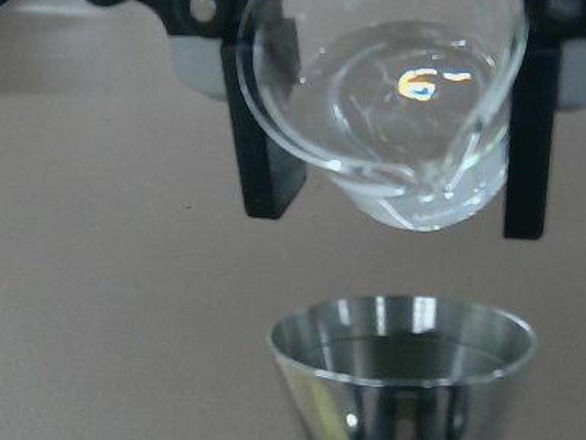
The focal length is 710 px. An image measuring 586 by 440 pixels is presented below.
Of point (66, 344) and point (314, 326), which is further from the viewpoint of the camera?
point (66, 344)

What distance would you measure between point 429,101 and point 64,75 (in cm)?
68.1

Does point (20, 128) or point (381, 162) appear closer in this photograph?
point (381, 162)

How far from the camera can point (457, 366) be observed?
0.141 metres

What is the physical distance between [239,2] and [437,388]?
71 millimetres

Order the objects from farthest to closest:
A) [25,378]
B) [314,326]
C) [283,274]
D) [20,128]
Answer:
1. [20,128]
2. [283,274]
3. [25,378]
4. [314,326]

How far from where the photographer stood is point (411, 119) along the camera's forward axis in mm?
122

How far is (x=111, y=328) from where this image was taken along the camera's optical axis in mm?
442

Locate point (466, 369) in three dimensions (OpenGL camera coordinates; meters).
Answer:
(0.035, -0.030, -0.140)

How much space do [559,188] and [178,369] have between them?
30.0 cm

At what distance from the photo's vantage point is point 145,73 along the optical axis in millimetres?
726

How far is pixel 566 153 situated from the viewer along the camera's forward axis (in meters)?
0.545

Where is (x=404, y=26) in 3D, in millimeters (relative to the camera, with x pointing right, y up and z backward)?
(19, 34, -122)

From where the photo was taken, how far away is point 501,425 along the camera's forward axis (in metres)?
0.114

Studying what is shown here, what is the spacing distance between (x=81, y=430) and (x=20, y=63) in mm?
510

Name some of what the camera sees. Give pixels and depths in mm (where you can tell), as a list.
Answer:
- jigger [402, 430]: 107 mm
- glass [379, 58]

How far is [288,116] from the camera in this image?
0.417 feet

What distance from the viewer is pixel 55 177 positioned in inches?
23.09
